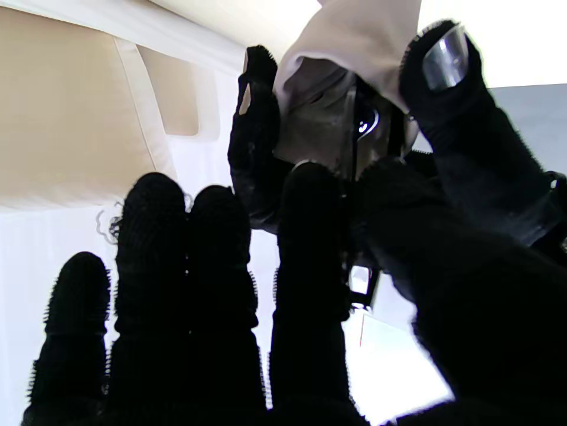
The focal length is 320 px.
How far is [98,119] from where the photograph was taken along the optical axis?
1.207ft

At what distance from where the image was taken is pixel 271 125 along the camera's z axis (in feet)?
0.408

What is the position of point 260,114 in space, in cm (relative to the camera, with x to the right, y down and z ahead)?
(-0.9, -3.7, 12.2)

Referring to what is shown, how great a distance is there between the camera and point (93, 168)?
0.364 meters

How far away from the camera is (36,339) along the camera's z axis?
32.9 cm

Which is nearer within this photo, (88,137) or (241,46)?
(88,137)

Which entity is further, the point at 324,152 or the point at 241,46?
the point at 241,46

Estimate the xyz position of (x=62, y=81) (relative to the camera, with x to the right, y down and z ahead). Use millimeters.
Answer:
(-250, -149, 335)

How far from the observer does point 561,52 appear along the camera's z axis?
542 mm

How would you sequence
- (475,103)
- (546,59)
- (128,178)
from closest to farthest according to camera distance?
(475,103) < (128,178) < (546,59)

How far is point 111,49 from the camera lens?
380mm

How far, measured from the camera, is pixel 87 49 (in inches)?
14.00

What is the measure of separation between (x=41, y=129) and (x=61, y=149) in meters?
0.028

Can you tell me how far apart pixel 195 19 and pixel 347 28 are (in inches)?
18.62

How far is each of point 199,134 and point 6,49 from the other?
10.18 inches

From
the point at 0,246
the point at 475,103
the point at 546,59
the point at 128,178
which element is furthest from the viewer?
the point at 546,59

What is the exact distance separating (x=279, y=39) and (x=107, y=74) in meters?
0.308

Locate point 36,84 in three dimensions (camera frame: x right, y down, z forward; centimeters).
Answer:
(-26.5, -13.9, 31.5)

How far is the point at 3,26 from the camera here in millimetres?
291

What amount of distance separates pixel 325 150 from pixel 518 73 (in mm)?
704

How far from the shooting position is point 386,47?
0.362 ft

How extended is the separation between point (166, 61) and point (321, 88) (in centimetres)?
41.6
